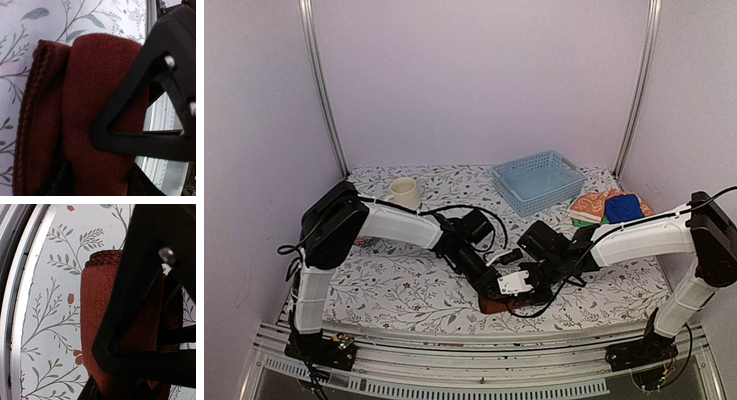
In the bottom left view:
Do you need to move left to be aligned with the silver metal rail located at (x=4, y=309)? Yes.
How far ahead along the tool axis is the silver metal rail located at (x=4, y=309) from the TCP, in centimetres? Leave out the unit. 4.1
